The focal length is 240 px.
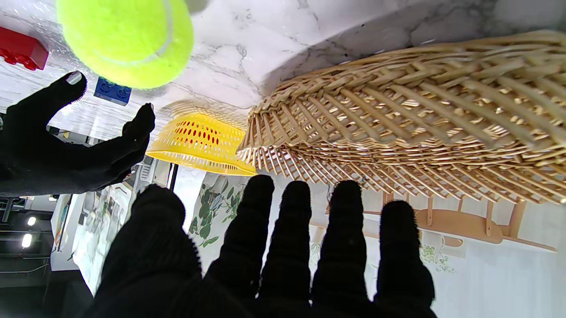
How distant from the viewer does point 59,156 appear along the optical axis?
0.766 ft

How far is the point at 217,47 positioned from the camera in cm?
19.3

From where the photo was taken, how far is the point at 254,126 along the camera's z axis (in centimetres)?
22.2

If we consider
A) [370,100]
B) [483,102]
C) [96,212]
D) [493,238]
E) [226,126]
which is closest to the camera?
[483,102]

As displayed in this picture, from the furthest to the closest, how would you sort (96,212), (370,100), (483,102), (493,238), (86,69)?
(96,212)
(493,238)
(86,69)
(370,100)
(483,102)

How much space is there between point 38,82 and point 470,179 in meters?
0.588

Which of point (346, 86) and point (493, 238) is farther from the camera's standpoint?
point (493, 238)

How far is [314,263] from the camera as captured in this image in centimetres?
71.8

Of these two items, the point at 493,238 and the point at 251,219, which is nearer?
the point at 251,219

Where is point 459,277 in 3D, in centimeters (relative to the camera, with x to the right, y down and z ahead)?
(41.2, 24.6, 54.2)

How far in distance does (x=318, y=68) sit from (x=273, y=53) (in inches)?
1.52

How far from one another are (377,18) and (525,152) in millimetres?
196

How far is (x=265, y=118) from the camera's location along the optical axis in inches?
8.03

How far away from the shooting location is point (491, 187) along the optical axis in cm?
24.3

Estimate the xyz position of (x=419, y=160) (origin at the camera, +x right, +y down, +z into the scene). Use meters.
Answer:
(0.175, -0.010, 0.296)

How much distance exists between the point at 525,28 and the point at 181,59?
0.188 metres

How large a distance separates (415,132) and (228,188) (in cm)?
99.4

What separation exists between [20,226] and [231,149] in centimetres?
665.1

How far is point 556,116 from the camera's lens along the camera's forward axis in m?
0.100

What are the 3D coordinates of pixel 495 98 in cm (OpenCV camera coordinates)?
(9.9, -3.2, 10.9)

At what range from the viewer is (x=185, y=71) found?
24.3 centimetres

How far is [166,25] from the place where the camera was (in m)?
0.119

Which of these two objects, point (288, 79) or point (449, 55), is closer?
point (449, 55)
